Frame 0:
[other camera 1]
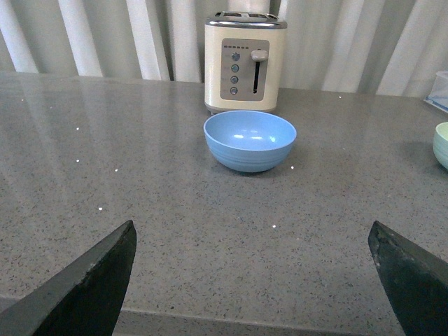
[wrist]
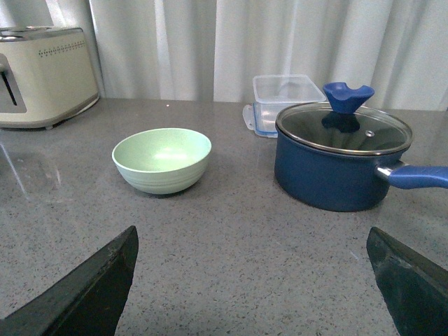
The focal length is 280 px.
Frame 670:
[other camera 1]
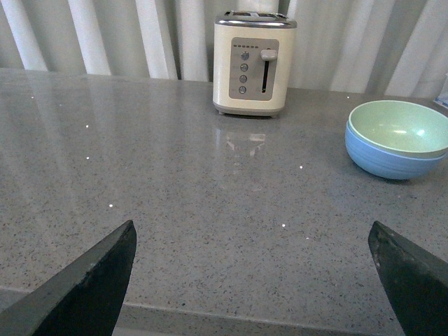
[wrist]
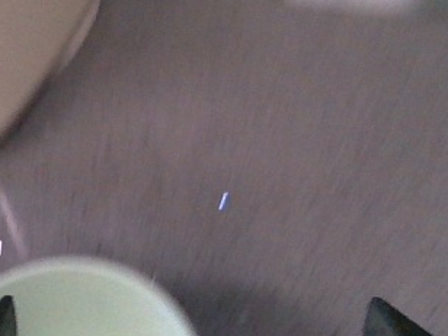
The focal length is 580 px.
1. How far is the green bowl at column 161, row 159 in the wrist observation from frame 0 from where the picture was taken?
428 millimeters
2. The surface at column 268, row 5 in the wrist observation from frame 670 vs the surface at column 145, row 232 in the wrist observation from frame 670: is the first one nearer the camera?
Nope
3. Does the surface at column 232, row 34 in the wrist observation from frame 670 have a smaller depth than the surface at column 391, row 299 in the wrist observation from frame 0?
Nope
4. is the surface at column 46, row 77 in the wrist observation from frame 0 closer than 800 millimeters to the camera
Yep
